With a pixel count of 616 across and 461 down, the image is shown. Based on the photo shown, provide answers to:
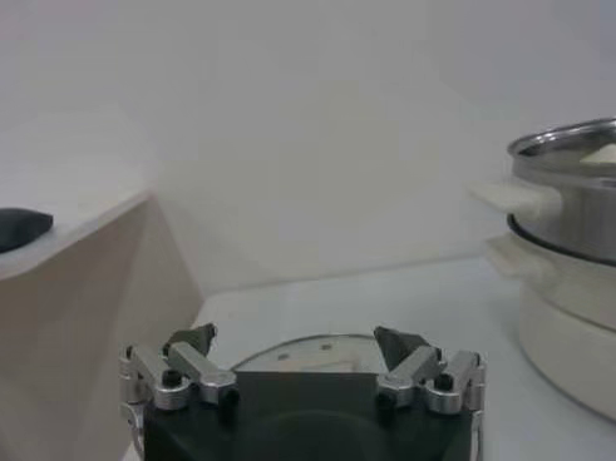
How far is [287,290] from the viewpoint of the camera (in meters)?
0.70

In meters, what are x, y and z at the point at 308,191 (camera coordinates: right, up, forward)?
(-0.001, 0.065, 0.682)

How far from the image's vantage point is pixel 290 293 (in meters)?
0.69

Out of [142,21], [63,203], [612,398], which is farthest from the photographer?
[63,203]

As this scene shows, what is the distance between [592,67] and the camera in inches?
24.42

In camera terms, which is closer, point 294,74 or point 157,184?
point 294,74

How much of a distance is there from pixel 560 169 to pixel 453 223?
37.1 cm

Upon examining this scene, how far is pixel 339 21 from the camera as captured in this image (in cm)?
60.1

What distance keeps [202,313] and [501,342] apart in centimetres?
43.4

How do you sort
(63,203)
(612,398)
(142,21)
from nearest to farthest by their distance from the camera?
(612,398) < (142,21) < (63,203)

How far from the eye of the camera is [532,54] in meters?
0.61

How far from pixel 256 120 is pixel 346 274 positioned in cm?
29.8

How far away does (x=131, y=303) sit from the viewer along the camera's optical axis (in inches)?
29.80

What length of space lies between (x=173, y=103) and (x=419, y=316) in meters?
0.48

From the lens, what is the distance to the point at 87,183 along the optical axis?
682 mm

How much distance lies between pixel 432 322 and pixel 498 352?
0.09 meters

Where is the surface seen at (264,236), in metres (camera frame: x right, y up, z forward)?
(-0.077, -0.010, 0.708)

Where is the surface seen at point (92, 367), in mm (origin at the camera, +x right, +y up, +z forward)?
(-439, -279, 805)

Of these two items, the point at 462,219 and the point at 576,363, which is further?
the point at 462,219

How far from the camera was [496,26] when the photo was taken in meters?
0.60

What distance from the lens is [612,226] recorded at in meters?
0.31

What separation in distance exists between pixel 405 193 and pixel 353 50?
0.770 ft

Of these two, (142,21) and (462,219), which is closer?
(142,21)
